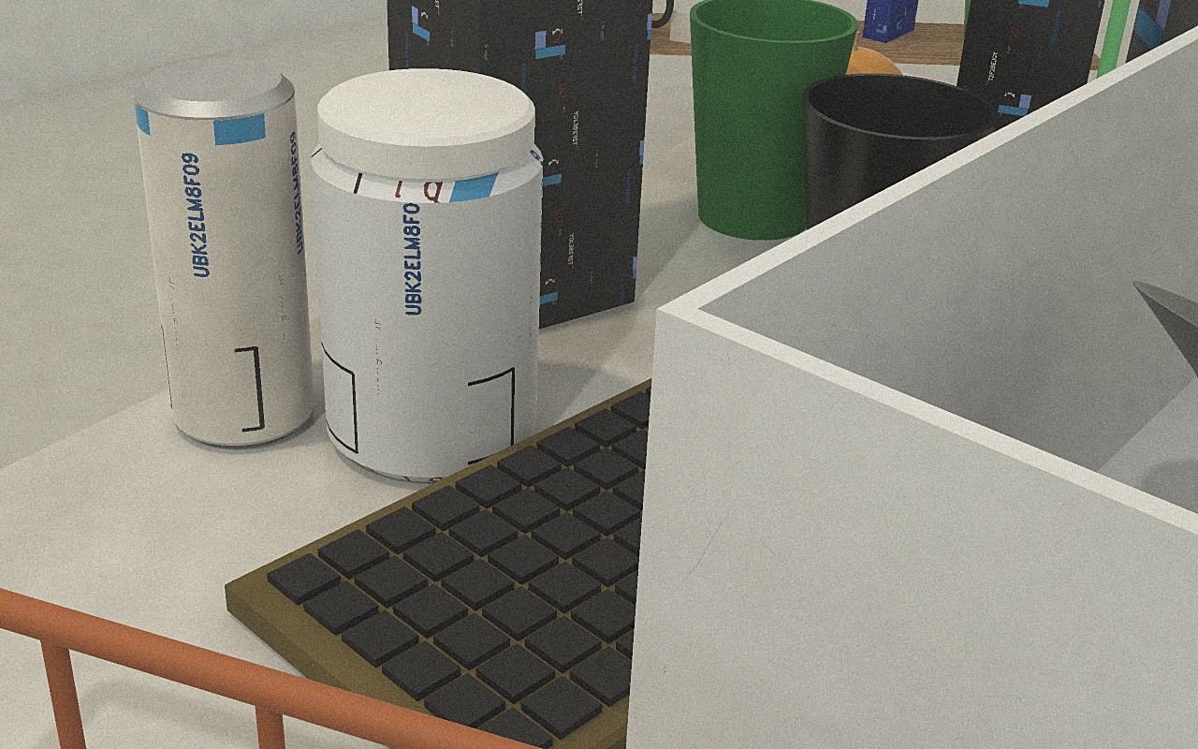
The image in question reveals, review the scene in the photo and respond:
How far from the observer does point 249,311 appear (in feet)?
1.680

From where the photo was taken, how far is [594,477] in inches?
19.95

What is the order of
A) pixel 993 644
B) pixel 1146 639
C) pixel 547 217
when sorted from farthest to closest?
pixel 547 217, pixel 993 644, pixel 1146 639

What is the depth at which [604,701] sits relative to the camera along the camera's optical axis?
41.2 cm

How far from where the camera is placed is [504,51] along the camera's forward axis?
0.560m

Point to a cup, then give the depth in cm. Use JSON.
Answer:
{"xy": [758, 107], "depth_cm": 68.2}

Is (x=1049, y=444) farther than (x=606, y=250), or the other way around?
(x=606, y=250)

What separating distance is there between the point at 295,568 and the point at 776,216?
347mm

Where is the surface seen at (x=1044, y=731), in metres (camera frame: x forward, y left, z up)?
(0.258, -0.079, -0.063)

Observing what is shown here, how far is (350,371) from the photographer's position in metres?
0.509

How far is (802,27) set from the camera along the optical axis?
0.730 metres

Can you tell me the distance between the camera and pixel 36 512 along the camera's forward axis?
0.503m

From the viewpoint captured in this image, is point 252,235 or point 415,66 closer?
point 252,235

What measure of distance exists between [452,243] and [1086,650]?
0.917 ft

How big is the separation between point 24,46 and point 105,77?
16.7 cm

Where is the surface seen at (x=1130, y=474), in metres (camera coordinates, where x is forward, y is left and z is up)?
(0.548, -0.199, -0.037)

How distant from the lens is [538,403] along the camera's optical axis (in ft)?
1.902

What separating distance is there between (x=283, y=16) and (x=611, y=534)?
103.98 inches
